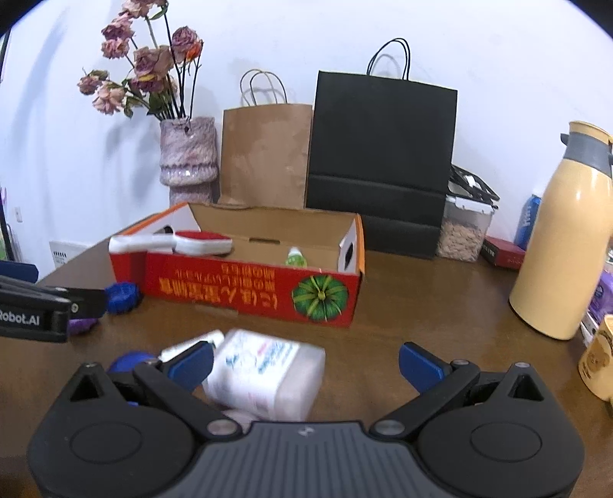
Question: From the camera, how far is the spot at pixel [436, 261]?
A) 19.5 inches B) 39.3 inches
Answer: A

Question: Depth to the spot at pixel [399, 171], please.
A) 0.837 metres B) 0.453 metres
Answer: B

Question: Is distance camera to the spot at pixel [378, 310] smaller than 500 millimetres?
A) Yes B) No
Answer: A

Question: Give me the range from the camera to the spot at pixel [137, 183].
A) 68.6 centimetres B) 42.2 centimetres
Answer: A

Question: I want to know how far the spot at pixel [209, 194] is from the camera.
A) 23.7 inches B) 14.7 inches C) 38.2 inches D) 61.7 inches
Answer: A

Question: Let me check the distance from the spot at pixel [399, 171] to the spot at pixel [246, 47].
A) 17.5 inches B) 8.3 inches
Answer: A

